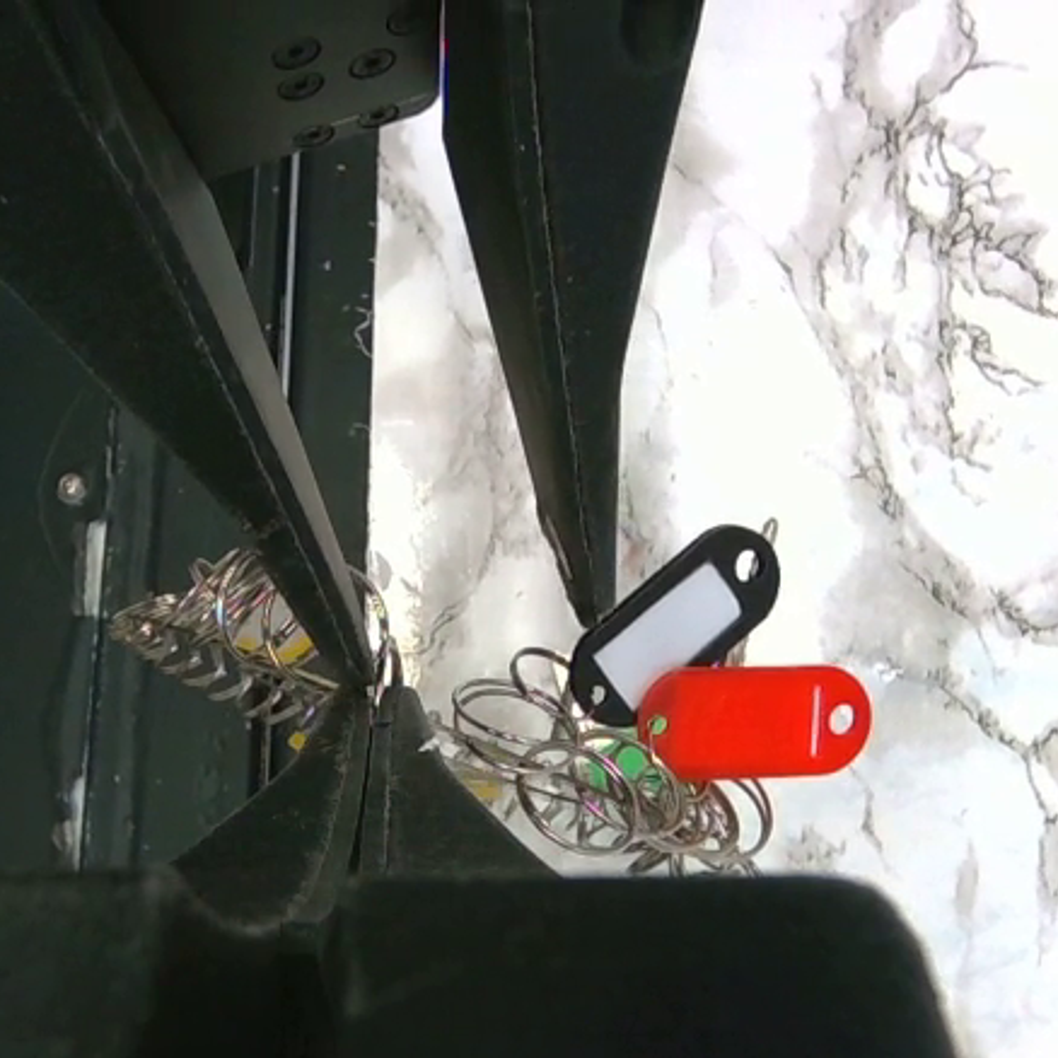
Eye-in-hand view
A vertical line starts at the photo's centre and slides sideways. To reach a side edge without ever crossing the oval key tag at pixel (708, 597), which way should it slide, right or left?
Left
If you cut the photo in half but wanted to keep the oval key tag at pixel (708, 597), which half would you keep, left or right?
Right
